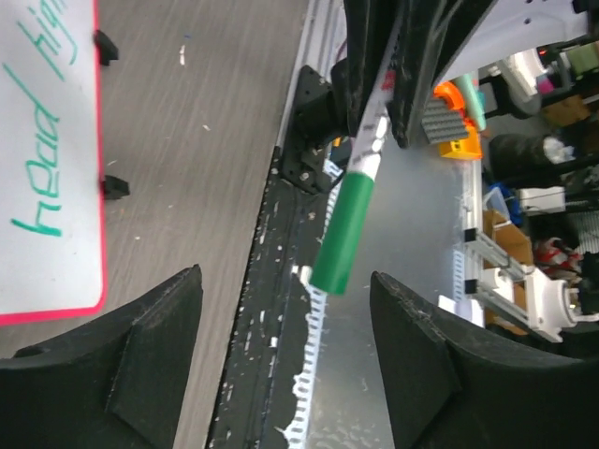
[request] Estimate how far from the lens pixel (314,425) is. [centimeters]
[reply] 48.2 centimeters
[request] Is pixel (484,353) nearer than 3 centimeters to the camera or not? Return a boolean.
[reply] False
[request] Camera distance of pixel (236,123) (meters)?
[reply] 0.505 meters
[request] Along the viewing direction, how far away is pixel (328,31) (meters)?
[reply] 0.684 meters
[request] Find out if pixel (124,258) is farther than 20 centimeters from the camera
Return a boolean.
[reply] True
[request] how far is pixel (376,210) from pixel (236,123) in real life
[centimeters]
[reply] 28.1 centimeters
